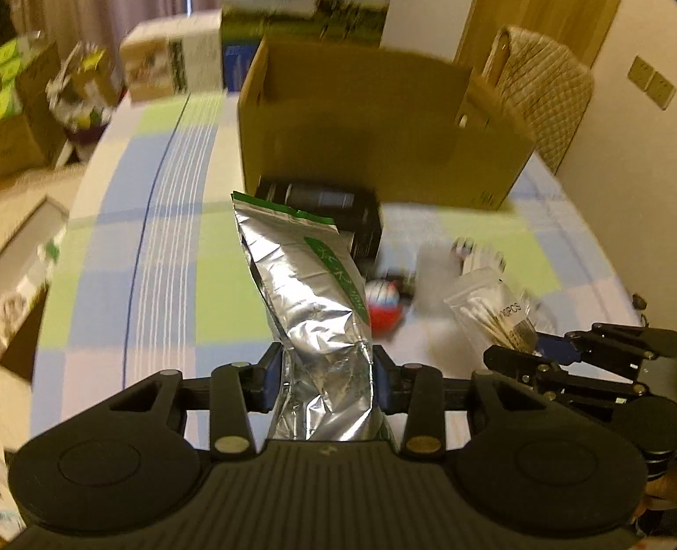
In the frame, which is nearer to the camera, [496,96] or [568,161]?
[496,96]

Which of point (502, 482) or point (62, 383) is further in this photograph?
point (62, 383)

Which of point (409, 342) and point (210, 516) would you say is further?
point (409, 342)

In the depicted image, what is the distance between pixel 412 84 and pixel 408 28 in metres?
0.712

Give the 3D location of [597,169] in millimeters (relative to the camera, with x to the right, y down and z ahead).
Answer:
(833, -335, 763)

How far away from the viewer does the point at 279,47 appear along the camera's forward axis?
0.382 metres

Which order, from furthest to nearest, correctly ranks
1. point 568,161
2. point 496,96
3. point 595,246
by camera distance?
point 568,161, point 595,246, point 496,96

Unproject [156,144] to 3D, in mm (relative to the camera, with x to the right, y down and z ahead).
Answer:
(-272, -197, 410)

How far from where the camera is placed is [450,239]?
38.4 centimetres

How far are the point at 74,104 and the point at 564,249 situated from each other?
1374mm

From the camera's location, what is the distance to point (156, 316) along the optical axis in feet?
0.917

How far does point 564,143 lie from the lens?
83.5cm

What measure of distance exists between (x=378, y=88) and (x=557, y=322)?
0.425 meters

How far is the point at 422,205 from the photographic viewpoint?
40.2cm

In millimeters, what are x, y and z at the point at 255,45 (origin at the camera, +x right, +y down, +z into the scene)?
(-134, -378, 430)

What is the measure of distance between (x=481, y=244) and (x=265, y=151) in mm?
280

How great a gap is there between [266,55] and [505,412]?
0.484 metres

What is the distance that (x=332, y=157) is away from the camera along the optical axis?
32.5 cm

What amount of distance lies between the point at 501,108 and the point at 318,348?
0.423m

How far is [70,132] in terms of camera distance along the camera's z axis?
0.758 meters

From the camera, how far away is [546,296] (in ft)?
1.165

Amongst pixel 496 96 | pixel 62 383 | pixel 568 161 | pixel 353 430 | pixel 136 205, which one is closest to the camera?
pixel 353 430

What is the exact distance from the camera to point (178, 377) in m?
0.087
